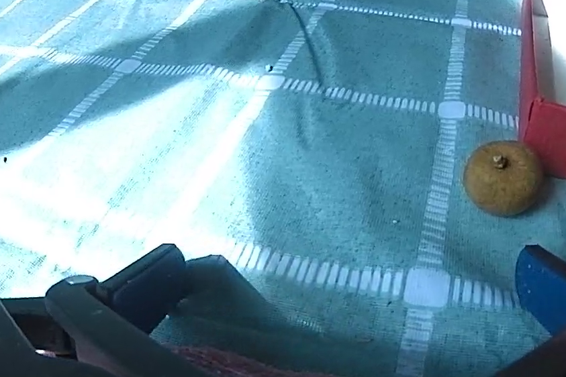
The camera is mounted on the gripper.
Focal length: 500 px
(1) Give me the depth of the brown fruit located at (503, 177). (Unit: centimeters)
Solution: 16.5 cm
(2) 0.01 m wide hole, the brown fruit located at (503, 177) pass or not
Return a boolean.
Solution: false
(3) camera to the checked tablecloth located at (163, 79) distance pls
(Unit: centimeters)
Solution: 25.0 cm
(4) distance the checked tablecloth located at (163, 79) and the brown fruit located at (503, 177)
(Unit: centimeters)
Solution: 17.8 cm
